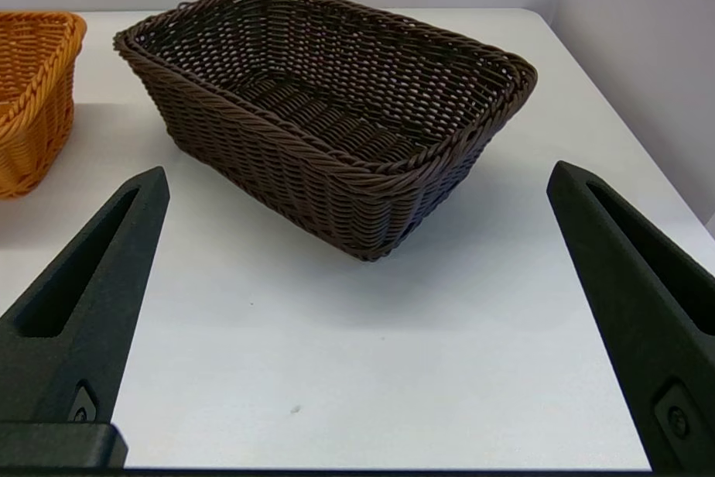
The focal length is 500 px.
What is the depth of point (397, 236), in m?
0.379
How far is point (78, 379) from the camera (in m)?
0.078
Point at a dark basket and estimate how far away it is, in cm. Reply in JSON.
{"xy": [368, 241], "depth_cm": 37.1}
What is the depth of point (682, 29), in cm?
48.3
